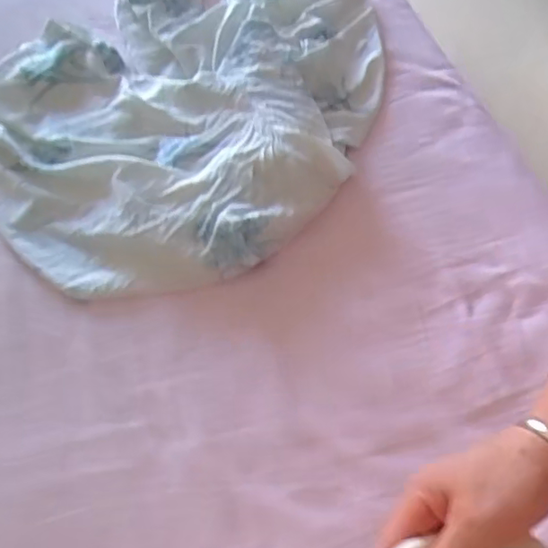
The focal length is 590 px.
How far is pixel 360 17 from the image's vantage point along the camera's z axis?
2.412 feet

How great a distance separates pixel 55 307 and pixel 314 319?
0.786ft

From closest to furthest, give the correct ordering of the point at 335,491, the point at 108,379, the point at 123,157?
the point at 335,491, the point at 108,379, the point at 123,157

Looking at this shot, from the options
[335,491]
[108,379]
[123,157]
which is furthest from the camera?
[123,157]

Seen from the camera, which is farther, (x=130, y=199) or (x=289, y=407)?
(x=130, y=199)

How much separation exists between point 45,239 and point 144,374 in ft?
0.583

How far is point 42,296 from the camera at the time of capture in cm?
56.3

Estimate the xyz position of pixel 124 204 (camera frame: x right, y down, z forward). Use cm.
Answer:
(-14.4, -6.8, 57.6)

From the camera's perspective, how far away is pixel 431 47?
740 millimetres

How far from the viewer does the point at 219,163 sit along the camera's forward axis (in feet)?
1.915

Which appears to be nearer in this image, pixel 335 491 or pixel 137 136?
pixel 335 491

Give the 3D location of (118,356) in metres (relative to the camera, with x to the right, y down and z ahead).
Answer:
(-0.138, 0.073, 0.540)

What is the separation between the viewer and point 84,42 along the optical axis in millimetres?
689

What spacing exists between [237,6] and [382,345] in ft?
1.461

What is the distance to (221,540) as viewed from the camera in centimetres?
46.5

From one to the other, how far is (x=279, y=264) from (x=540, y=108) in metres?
1.078

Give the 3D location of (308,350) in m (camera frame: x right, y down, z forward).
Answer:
(0.031, 0.068, 0.535)

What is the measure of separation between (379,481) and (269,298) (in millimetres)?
182

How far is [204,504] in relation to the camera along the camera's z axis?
18.81 inches

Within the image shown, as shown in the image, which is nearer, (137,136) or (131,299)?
(131,299)

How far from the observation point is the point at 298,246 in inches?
22.48

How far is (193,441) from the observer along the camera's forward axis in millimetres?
501

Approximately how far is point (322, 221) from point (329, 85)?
0.588 feet
